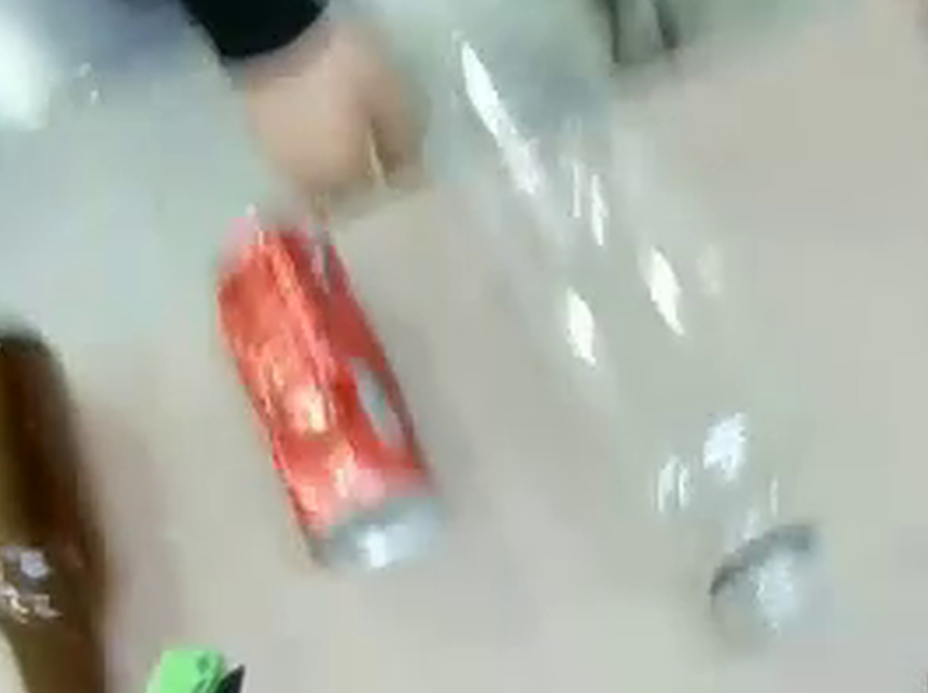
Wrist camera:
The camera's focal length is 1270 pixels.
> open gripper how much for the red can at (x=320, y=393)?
2.1 inches
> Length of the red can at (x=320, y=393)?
5.7 inches
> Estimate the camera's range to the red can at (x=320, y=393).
17.9 inches
